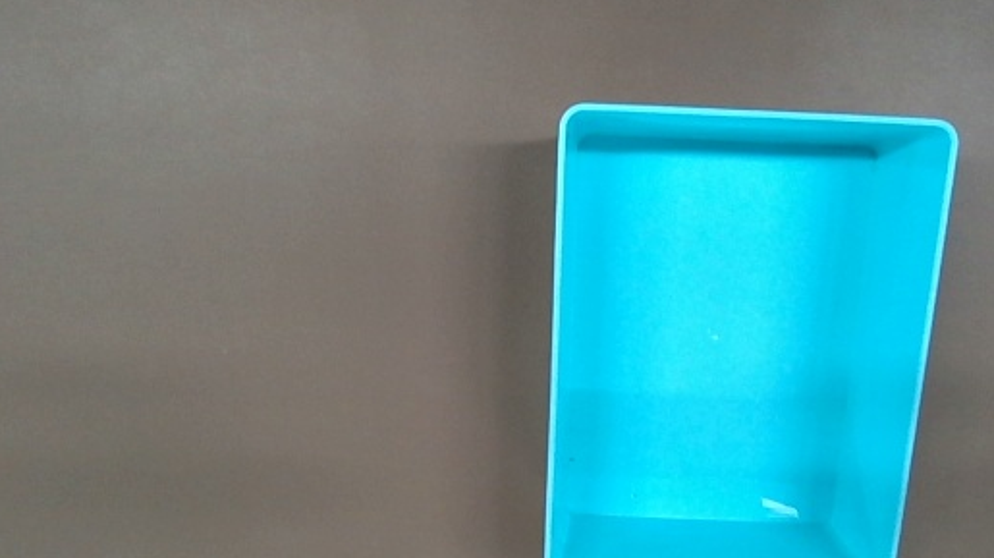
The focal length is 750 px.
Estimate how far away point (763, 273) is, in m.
0.576
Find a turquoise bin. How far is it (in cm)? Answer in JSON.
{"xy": [751, 255], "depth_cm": 57.4}
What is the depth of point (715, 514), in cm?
61.6
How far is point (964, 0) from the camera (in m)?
0.535
